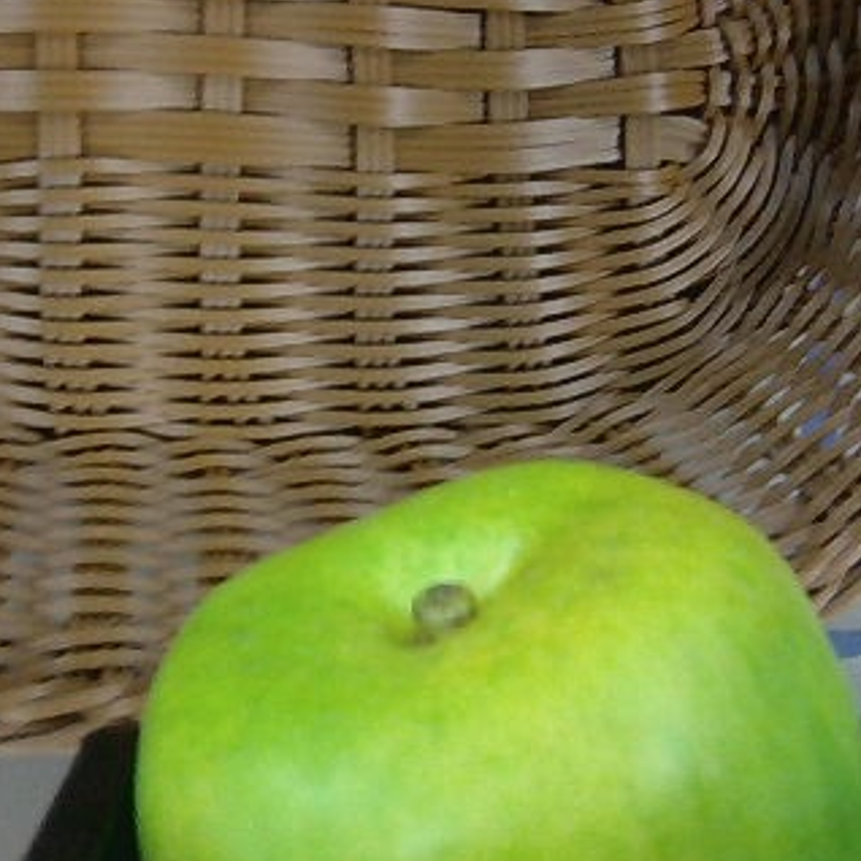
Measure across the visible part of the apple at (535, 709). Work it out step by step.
True size ≈ 7.6 cm
Endpoints: (144, 709), (856, 709)
Apparent size = 856 − 144 = 712 px
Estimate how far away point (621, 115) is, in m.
0.292
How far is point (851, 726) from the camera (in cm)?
13.3
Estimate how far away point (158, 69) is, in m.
0.269
